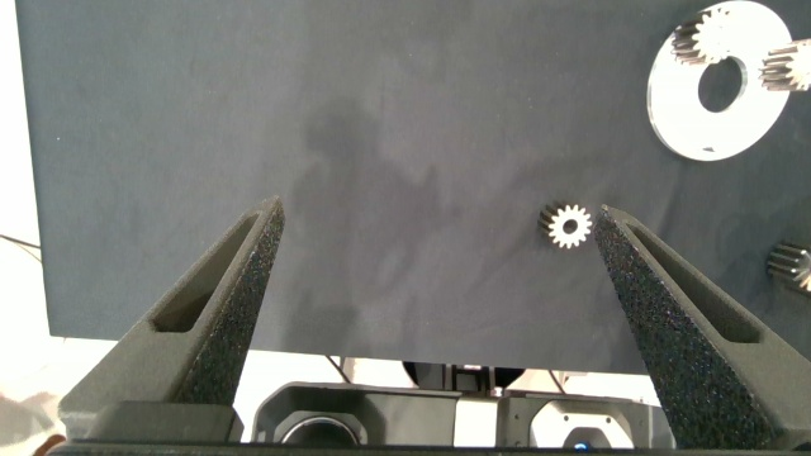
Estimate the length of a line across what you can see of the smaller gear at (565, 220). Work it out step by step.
Real size: about 4.0 cm
Opposite edges: (565, 205), (565, 247)
Size in the image = 247 - 205 = 42 px
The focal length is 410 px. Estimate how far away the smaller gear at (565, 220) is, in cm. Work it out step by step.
Depth = focal length * real size / size in the image = 410 * 4.0 / 42 = 39.0 cm
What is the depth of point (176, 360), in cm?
7.0
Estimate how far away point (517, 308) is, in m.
0.425
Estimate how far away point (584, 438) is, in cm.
52.2
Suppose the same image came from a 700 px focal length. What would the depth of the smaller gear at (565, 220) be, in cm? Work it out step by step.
Depth = focal length * real size / size in the image = 700 * 4.0 / 42 = 66.7 cm
